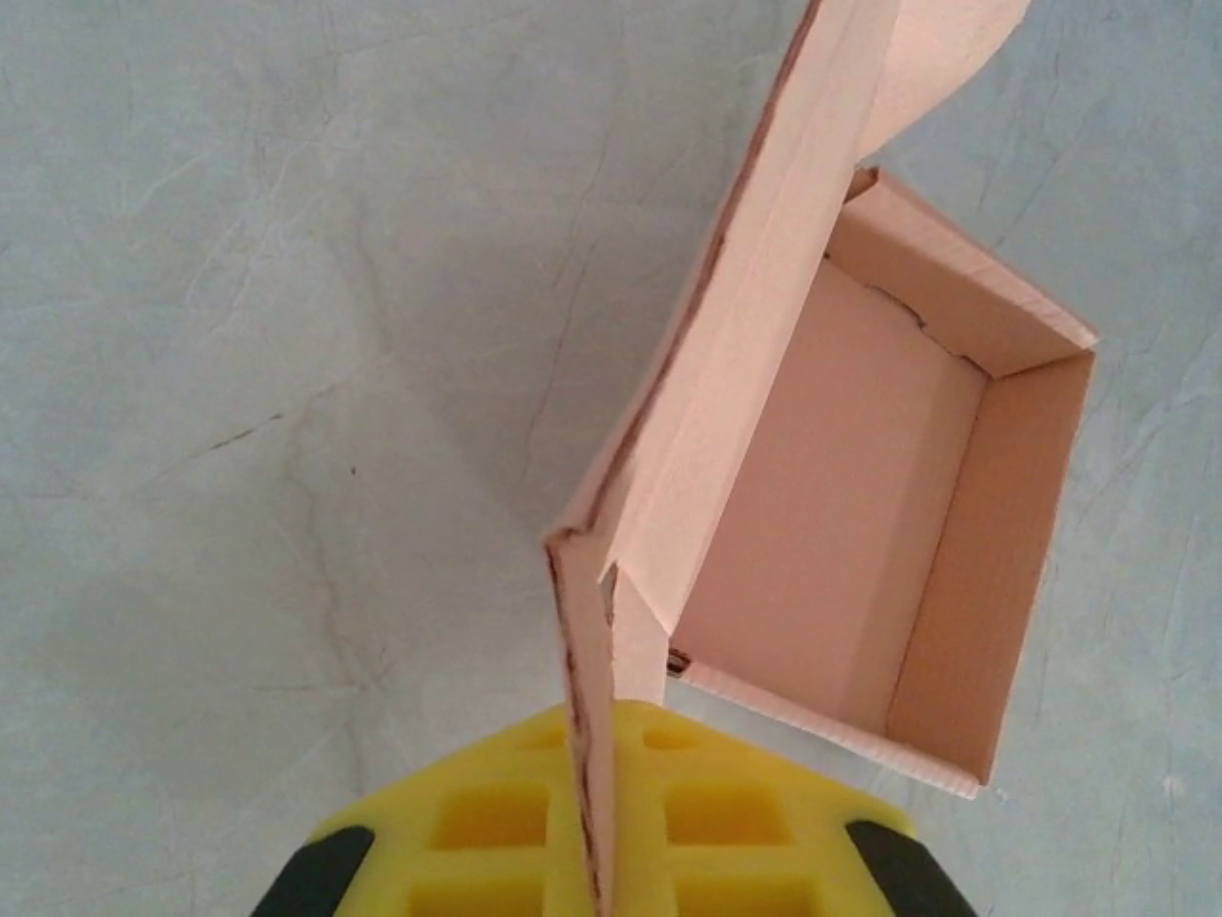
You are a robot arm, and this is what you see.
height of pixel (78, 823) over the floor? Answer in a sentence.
Pixel (78, 823) is 0.0 in above the floor.
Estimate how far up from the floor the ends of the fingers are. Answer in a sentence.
The tool tip's height over the floor is 4.4 in.
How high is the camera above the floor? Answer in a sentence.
The lens's height over the floor is 7.8 in.
